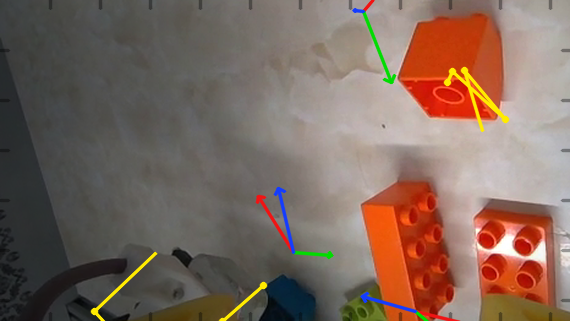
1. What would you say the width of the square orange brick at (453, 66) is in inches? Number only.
1.6
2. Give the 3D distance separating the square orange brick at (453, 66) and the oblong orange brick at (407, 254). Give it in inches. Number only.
3.5
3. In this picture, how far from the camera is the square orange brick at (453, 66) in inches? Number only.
7.1
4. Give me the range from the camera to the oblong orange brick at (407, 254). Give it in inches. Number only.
8.6
